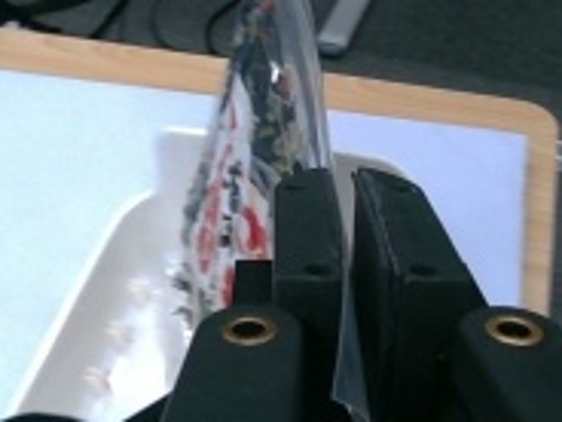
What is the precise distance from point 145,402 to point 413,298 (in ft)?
0.848

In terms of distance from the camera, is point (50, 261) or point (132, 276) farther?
point (50, 261)

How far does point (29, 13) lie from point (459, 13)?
1.012m

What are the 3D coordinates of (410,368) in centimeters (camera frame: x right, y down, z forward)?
(1.5, 1.9, 7.9)

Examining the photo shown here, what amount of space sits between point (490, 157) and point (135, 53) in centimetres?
27.6

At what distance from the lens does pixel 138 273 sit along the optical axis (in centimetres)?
33.7

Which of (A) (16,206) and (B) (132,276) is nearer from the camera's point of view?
(B) (132,276)

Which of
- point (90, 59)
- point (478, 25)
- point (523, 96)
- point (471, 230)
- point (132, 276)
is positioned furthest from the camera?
point (478, 25)

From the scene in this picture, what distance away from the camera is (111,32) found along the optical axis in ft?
5.012

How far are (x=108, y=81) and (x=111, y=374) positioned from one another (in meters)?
0.248

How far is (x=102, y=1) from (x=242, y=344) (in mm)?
1678

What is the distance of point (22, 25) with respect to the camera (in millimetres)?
1522

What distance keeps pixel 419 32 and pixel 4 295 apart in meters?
1.282

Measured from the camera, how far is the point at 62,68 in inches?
19.76

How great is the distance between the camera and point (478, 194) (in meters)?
0.384

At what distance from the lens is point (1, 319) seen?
0.349m

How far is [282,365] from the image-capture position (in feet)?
0.219

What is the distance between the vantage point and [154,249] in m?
0.338

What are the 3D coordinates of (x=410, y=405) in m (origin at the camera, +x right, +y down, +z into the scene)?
(0.016, 0.023, 0.080)

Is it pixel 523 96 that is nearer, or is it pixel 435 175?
pixel 435 175

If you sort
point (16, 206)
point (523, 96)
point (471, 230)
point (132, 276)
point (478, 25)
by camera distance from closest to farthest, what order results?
1. point (132, 276)
2. point (471, 230)
3. point (16, 206)
4. point (523, 96)
5. point (478, 25)

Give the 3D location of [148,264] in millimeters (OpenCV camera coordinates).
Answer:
(-68, 27, 339)

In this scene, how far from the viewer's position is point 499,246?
36.1cm
